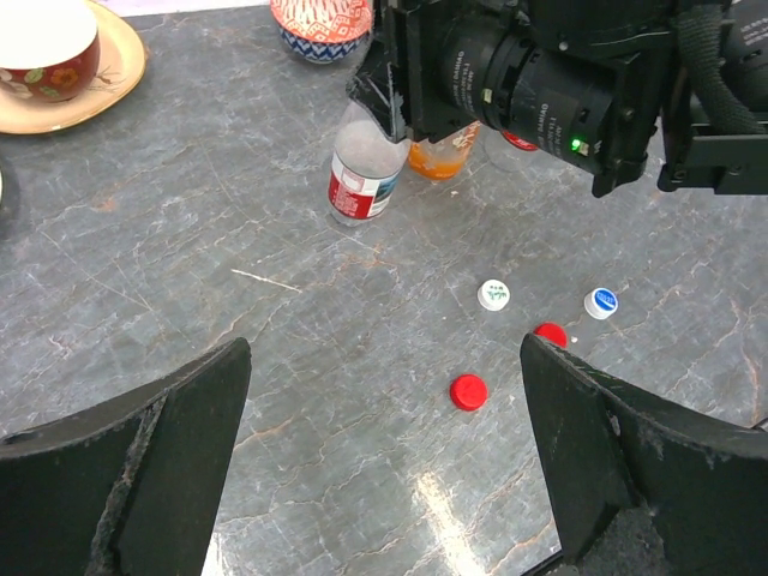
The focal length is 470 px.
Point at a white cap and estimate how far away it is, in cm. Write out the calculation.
Pixel: (495, 293)
Edge pixels: (483, 284), (504, 305)
Apparent size = √((504 - 483)² + (305 - 284)²) = 30 px
Real size ≈ 2.9 cm
Distance = focal length · real size / apparent size = 470 · 2.9 / 30 = 45.4 cm
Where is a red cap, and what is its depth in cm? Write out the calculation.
Pixel: (468, 390)
Edge pixels: (456, 379), (482, 405)
Apparent size = √((482 - 456)² + (405 - 379)²) = 37 px
Real size ≈ 3.1 cm
Distance = focal length · real size / apparent size = 470 · 3.1 / 37 = 39.4 cm
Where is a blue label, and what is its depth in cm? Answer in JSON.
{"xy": [606, 300], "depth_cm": 48.5}
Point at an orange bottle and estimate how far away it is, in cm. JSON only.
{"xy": [441, 161], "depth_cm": 49.3}
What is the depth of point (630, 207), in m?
0.58
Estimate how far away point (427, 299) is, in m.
0.46
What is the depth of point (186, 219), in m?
0.45
